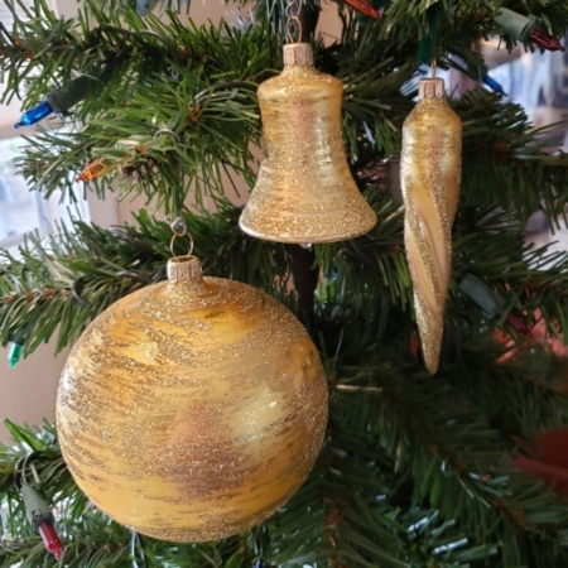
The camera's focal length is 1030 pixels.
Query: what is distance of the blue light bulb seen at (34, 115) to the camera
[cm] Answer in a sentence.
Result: The blue light bulb seen at (34, 115) is at a depth of 40.2 centimeters.
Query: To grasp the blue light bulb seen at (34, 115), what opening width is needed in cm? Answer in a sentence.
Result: The estimated width of the blue light bulb seen at (34, 115) is 0.6 centimeters.
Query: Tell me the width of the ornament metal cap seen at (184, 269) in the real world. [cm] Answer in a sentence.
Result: The real width of the ornament metal cap seen at (184, 269) is roughly 1.3 centimeters.
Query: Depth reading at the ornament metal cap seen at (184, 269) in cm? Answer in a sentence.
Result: In this image, the depth of the ornament metal cap seen at (184, 269) is roughly 37.8 centimeters.
